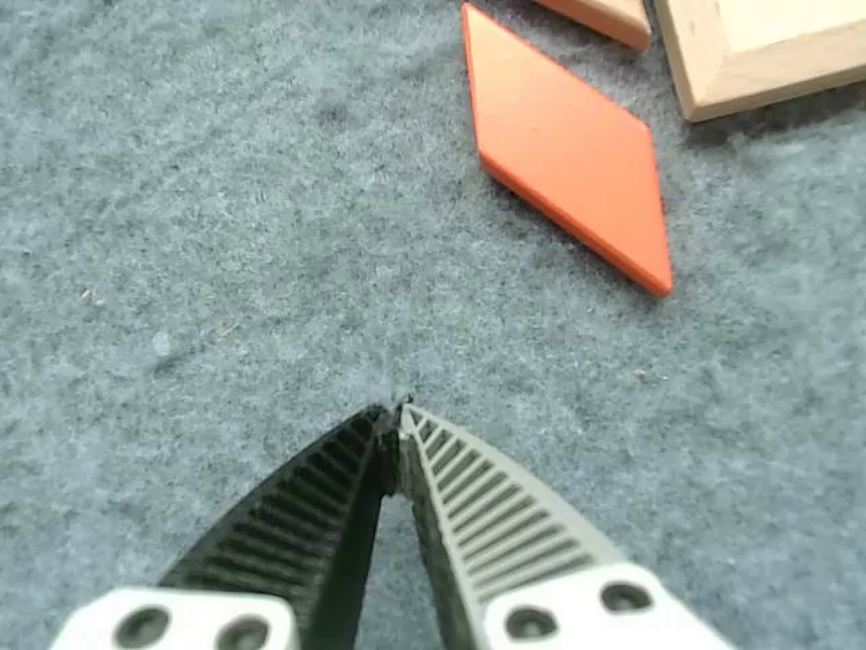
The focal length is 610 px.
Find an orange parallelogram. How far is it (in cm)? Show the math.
Position in the image: (568, 144)
Opposite edges: (527, 202), (604, 96)
Span in pixels = √((604 − 527)² + (202 − 96)²) = 131 px
True span ≈ 2.6 cm
Distance = focal length × true span ÷ span in pixels = 610 × 2.6 ÷ 131 = 12.1 cm
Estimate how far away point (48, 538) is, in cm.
14.8
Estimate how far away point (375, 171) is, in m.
0.141
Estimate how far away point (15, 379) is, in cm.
15.3
